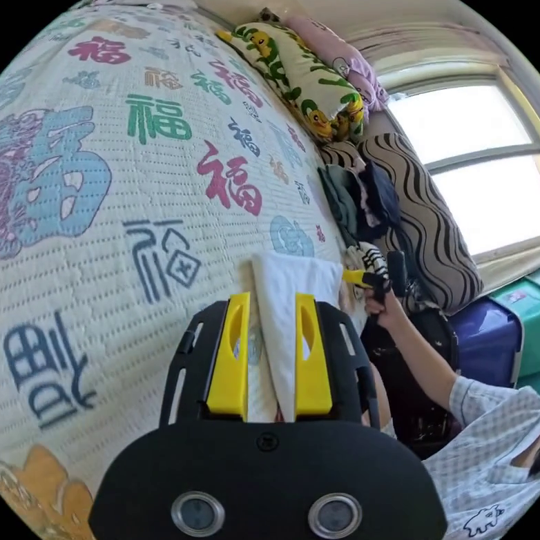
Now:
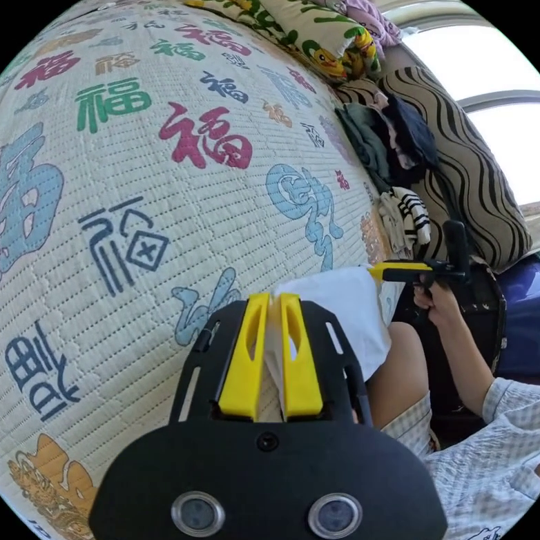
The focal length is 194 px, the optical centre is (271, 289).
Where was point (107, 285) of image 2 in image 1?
[145, 292]
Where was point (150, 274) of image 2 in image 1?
[184, 290]
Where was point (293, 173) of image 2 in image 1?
[287, 225]
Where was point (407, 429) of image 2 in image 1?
hidden
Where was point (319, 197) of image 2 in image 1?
[304, 246]
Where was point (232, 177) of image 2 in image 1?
[248, 221]
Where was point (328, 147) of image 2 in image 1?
[312, 204]
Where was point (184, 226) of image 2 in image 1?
[213, 254]
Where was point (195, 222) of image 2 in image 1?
[221, 252]
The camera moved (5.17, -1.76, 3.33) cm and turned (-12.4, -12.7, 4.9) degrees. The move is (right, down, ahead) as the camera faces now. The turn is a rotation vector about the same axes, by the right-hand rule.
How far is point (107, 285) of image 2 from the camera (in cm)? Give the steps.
Match in image 1: (145, 292)
Lens distortion: too large to triangulate
Depth ≈ 10.8 cm
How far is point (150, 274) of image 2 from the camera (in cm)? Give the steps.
Match in image 1: (184, 290)
Lens distortion: too large to triangulate
Depth ≈ 12.8 cm
